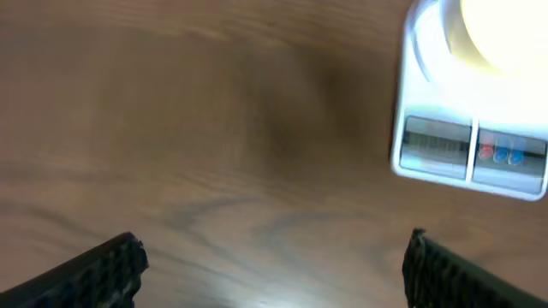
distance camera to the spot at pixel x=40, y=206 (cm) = 29.8
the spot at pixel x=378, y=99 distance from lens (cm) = 31.1
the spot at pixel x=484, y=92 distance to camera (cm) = 27.1
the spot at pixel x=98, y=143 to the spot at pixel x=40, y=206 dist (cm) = 9.0
